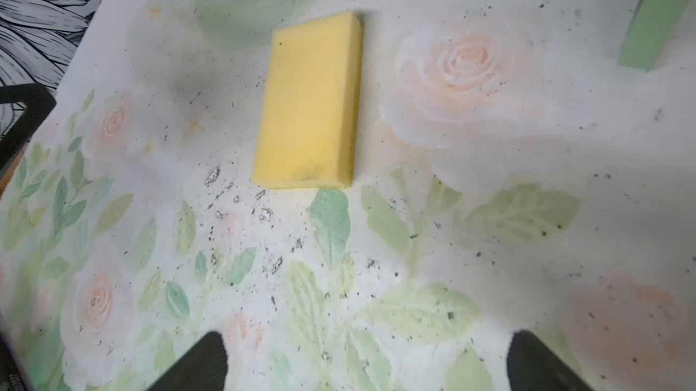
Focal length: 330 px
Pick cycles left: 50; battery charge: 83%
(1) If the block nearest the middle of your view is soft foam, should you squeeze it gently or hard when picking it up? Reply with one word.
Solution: Gently
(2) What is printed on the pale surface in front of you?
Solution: Pink-peach roses and green leaves
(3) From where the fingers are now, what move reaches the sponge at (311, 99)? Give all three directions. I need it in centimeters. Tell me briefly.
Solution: The fingertips need to go 3.6 centimetres left, 2.1 centimetres up and 15.9 centimetres forward.
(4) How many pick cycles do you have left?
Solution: I have 50 pick cycles left.
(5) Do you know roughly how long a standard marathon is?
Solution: About 42 kilometres
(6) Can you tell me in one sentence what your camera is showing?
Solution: A yellow, sponge-like rectangular block lies on a pale floral surface scattered with dark specks, with part of a green block at the upper right and two dark gripper tips at the bottom edge.
